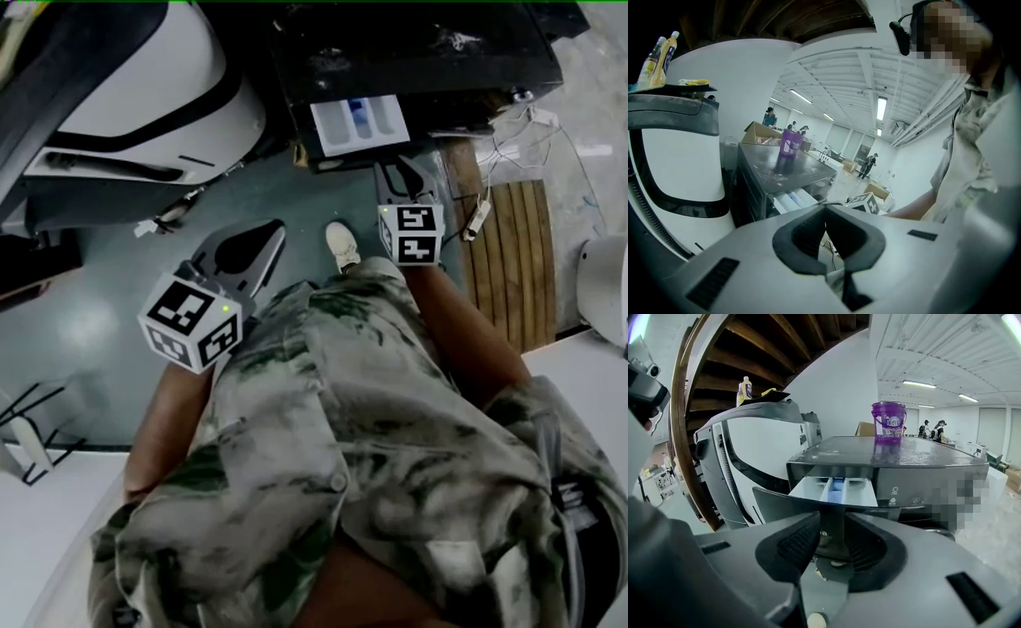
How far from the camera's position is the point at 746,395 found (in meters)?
0.489

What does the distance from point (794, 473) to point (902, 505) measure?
25.6 centimetres

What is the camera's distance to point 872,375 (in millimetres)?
1163

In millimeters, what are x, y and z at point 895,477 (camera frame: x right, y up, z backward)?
(134, -14, -176)

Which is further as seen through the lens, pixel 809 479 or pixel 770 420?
pixel 770 420

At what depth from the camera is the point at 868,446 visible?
34.0 centimetres

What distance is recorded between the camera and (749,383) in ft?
1.564

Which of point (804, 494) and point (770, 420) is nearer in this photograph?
point (804, 494)

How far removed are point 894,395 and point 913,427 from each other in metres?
2.356

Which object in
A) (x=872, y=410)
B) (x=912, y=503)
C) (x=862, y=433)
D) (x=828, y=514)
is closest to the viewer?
(x=828, y=514)

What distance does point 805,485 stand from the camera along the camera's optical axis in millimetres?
237

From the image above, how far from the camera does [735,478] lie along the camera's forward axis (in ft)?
1.429

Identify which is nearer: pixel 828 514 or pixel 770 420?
pixel 828 514

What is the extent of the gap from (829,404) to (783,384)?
32.69 inches

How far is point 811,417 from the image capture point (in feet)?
3.838

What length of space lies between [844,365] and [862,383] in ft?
1.233

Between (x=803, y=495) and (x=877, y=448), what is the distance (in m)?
0.248

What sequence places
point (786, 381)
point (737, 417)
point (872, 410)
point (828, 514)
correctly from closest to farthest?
point (828, 514), point (737, 417), point (872, 410), point (786, 381)

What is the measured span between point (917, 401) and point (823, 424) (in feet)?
18.261

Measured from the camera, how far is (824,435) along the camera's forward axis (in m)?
1.598

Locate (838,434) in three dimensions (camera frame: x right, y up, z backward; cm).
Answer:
(21.6, 56.8, -157.1)

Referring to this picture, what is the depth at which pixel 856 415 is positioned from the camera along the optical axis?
1.438 metres

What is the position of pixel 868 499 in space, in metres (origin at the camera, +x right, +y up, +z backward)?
(0.077, -0.050, -0.174)
